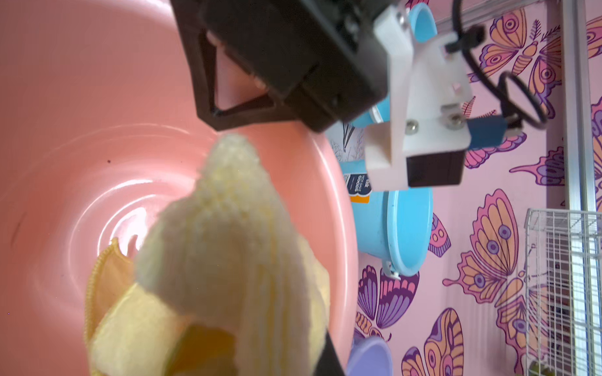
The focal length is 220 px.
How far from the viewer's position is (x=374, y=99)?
65 mm

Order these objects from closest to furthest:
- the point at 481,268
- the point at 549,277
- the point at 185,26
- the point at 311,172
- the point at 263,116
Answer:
the point at 185,26
the point at 263,116
the point at 311,172
the point at 549,277
the point at 481,268

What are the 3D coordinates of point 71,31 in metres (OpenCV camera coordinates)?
(-0.105, -0.067, 0.097)

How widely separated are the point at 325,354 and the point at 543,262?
1.877 feet

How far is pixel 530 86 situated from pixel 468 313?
1.567ft

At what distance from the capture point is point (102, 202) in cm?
19.0

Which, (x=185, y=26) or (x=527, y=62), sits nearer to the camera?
(x=185, y=26)

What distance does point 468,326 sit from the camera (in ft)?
1.51

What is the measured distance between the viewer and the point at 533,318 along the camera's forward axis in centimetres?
41.0

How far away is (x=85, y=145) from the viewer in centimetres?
15.9

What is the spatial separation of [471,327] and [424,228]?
205mm

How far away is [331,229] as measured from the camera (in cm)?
13.0

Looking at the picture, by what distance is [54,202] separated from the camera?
165 millimetres

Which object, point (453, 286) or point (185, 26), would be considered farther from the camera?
point (453, 286)

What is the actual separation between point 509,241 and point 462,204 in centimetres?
10.2

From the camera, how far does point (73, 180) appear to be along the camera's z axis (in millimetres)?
170

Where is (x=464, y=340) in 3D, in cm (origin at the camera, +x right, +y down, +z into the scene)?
(33.0, 28.8, 45.9)

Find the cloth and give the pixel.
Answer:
[224, 246]
